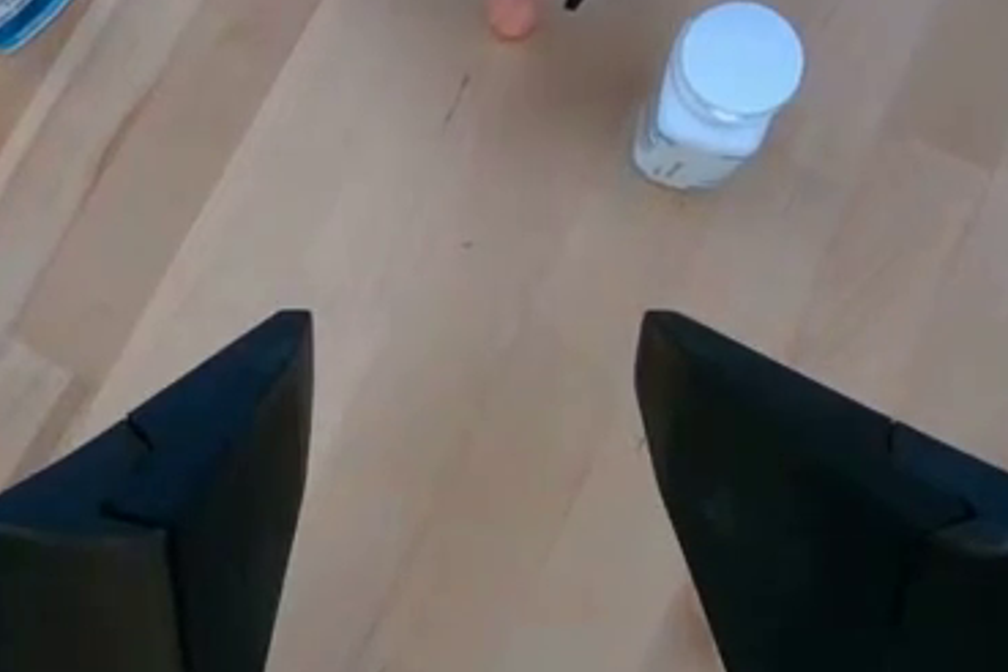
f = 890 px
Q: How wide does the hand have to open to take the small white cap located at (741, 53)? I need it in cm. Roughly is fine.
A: about 4 cm
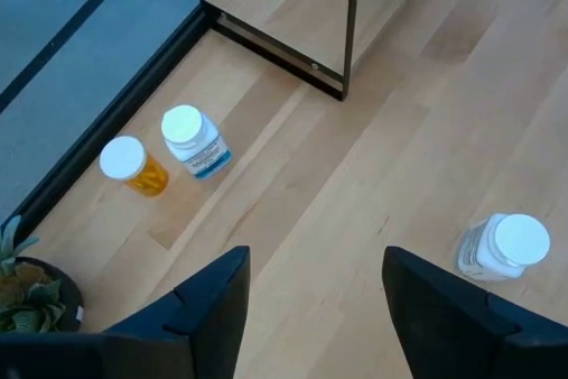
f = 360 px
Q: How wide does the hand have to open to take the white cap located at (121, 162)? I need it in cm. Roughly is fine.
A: about 5 cm
